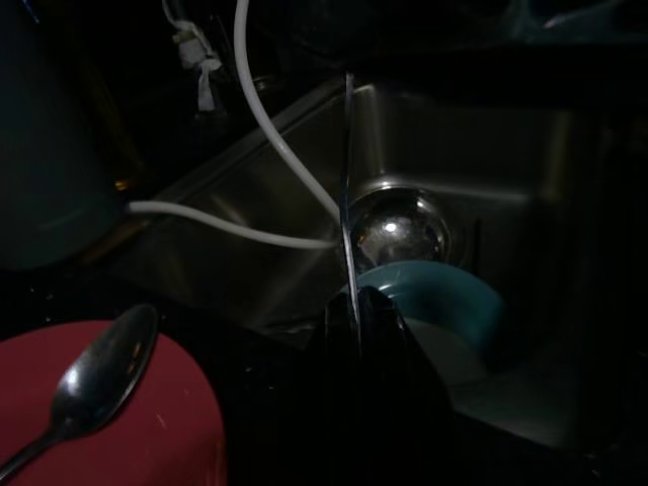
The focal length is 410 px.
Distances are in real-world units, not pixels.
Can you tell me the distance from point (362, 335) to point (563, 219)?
19.58 inches

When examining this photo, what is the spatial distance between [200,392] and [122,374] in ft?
0.157

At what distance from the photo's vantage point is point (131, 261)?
35.1 cm

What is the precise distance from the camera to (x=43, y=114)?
296 mm

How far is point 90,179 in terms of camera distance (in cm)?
34.0

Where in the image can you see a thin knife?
(345, 211)

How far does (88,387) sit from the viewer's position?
19.2 cm

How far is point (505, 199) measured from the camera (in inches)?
22.55

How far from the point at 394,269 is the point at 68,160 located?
0.298 metres

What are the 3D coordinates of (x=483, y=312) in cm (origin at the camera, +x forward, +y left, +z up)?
(37.3, -14.0, -6.7)

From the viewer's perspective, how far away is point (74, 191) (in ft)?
1.072

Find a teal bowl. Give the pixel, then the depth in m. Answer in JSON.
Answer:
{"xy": [446, 294], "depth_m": 0.393}

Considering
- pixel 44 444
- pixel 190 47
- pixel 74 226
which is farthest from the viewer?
pixel 190 47

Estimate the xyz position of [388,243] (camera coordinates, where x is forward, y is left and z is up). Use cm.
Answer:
(51.5, -7.4, -0.6)

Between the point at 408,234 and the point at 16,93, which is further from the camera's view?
the point at 408,234

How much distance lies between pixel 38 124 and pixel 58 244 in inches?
3.65

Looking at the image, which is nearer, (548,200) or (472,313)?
(472,313)

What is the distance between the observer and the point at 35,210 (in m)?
0.308

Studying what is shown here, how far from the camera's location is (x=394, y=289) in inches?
15.45
